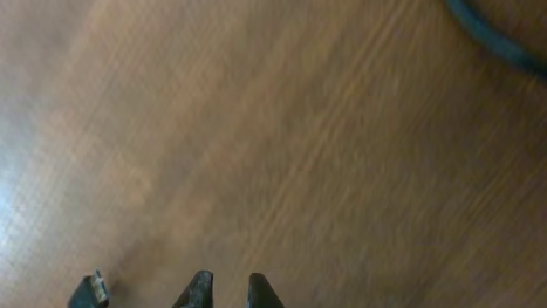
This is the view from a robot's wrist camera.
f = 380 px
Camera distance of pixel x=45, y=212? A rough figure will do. 163 millimetres
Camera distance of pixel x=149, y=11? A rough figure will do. 146 millimetres
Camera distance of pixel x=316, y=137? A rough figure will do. 163 millimetres
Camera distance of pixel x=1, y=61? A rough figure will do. 146 millimetres
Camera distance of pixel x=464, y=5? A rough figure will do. 154 millimetres
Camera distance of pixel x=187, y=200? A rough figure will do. 166 millimetres
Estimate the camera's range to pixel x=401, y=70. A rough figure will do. 159 millimetres
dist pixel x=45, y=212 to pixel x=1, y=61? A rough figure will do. 67 millimetres
